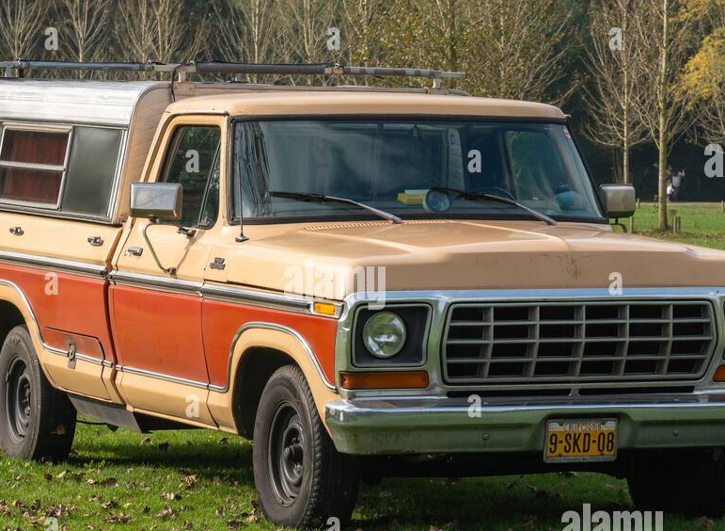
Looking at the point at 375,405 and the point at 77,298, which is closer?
the point at 375,405

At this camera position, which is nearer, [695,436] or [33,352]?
[695,436]

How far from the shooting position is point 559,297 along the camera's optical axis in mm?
9609

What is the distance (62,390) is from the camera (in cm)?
1265

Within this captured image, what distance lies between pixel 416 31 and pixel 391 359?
108 feet

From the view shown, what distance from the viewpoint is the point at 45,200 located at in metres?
12.8

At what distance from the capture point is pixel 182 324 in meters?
11.0

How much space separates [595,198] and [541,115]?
0.61 meters

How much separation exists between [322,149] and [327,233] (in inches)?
30.3

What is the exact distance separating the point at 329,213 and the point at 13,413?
372cm

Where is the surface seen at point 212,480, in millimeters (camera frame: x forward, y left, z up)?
(12198, 972, -1388)

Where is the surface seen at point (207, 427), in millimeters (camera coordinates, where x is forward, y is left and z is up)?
(10978, 902, -942)

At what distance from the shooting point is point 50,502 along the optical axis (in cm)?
1125

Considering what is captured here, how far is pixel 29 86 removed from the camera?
528 inches

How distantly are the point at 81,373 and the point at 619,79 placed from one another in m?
62.3

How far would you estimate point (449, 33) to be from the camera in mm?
41472

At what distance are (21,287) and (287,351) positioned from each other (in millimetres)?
3499

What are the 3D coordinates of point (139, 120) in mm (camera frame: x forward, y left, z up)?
(12010, 1411, 913)

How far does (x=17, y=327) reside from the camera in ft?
43.5

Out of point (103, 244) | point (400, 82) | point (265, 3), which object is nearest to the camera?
point (103, 244)

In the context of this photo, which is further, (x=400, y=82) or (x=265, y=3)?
(x=265, y=3)

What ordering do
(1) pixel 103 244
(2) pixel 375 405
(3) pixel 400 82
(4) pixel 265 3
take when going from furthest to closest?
(4) pixel 265 3, (3) pixel 400 82, (1) pixel 103 244, (2) pixel 375 405

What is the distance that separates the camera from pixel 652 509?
435 inches
